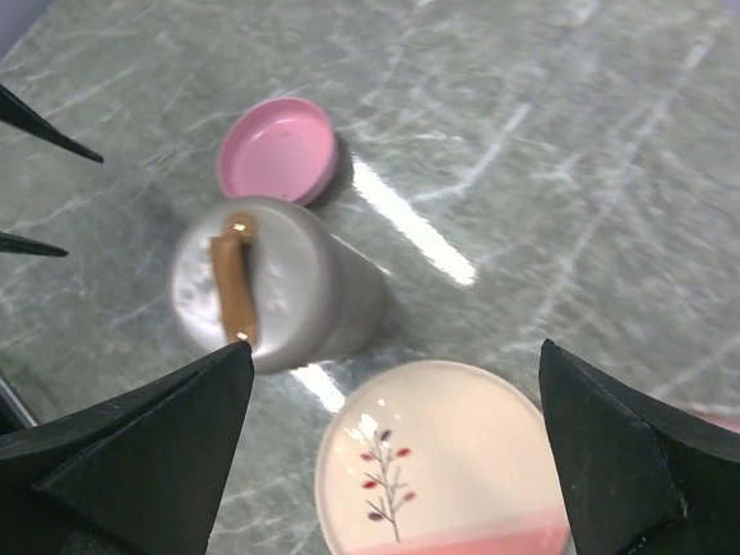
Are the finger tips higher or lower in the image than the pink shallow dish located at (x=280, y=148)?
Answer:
Lower.
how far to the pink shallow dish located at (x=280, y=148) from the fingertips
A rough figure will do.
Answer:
0.37 meters.
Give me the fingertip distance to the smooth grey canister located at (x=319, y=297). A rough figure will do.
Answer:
0.14 meters.
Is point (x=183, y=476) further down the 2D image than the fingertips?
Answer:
Yes.
